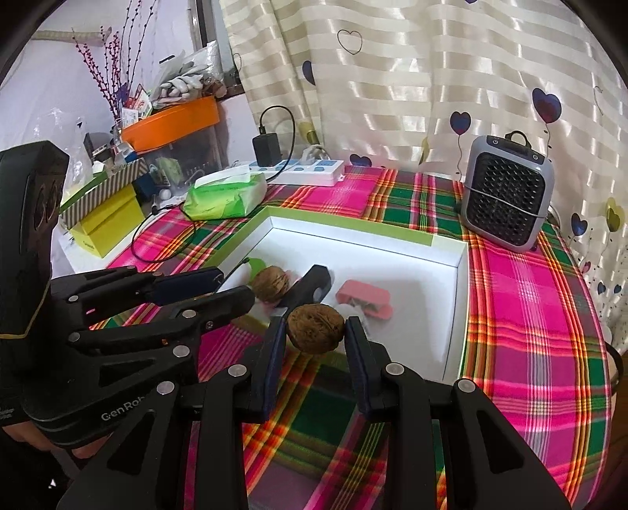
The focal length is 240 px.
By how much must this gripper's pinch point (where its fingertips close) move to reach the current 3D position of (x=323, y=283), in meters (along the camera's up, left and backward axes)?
(0.018, -0.008, -0.087)

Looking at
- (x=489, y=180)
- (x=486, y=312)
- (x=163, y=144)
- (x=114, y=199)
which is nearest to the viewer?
(x=486, y=312)

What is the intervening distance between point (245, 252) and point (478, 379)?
0.905ft

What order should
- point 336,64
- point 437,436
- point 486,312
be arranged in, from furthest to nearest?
point 336,64 → point 486,312 → point 437,436

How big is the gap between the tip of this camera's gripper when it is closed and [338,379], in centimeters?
6.6

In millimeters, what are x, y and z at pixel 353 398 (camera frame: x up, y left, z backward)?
(-98, -29, -154)

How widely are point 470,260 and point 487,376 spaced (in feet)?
0.464

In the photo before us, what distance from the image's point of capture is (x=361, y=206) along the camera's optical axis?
1.141 feet

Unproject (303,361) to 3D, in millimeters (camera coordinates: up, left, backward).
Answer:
(-79, 7, -181)

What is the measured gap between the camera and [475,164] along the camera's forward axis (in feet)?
0.731

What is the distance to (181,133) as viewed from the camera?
1.385 ft

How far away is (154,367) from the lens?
0.069 metres

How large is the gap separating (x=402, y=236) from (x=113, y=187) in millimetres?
519

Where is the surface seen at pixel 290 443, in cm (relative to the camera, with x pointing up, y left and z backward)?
(-12.5, 1.6, -13.2)

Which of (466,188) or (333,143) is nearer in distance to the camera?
(466,188)

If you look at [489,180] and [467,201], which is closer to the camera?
[489,180]

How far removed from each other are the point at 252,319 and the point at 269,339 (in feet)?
0.289

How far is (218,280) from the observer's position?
0.161m

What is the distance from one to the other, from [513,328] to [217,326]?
0.247 metres

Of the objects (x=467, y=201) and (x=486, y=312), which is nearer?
(x=486, y=312)

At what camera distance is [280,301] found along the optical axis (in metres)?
0.201

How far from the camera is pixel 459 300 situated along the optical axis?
0.612ft

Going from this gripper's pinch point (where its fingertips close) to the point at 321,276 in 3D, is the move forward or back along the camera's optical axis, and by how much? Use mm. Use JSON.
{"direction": "forward", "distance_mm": 82}

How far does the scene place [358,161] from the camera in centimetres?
47.0

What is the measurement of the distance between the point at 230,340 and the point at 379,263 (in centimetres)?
16.8

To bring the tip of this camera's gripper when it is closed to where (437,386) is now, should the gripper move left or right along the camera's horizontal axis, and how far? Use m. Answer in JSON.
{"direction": "right", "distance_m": 0.044}

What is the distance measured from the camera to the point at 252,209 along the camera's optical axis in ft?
1.173
